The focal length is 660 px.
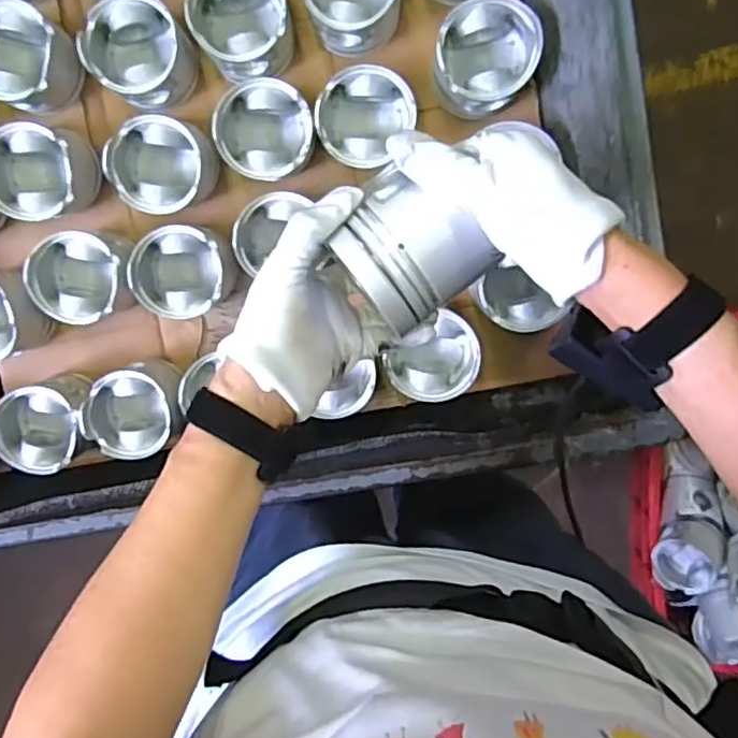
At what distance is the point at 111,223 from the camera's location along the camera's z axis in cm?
70.1

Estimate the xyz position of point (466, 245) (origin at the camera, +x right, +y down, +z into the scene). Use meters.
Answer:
(0.057, -0.074, 0.393)

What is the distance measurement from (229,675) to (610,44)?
52.3 centimetres

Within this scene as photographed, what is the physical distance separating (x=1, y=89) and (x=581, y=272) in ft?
1.854

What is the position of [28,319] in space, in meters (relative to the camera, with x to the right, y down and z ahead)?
(-0.368, -0.054, 0.690)

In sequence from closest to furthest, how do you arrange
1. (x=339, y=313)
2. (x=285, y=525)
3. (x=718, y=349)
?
(x=718, y=349) < (x=339, y=313) < (x=285, y=525)

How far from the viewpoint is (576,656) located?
349mm

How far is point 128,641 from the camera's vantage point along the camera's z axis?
328 millimetres

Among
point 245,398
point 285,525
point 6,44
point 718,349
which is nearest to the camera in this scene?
point 718,349

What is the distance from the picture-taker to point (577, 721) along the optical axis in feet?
0.850

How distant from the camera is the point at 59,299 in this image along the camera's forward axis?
65.0cm

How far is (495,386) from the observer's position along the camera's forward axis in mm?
746

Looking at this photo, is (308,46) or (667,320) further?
(308,46)

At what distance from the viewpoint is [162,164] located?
66.4cm

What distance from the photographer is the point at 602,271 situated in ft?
1.124

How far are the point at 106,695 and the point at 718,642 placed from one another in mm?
1065

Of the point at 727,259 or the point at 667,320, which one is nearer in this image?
the point at 667,320

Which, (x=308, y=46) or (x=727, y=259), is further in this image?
(x=727, y=259)

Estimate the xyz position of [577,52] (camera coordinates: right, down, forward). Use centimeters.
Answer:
(18.0, -27.7, 57.4)

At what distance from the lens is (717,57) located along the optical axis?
1.144 meters

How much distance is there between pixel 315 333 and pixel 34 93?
42.4 centimetres

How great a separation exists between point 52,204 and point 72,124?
104 mm

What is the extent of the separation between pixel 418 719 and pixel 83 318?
0.519 meters
